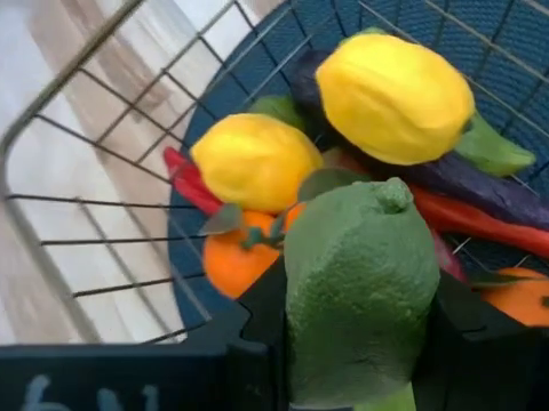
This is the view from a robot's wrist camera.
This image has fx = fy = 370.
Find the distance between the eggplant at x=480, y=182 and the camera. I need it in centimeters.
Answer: Estimated at 17 centimeters.
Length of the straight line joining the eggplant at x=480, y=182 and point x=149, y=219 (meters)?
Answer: Estimated: 0.23 meters.
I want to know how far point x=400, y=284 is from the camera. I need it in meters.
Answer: Roughly 0.07 meters from the viewpoint.
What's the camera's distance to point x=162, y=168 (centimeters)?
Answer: I'd say 30 centimeters.
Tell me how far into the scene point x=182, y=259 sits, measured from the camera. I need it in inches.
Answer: That's 11 inches.
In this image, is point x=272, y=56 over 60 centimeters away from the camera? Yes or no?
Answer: No.
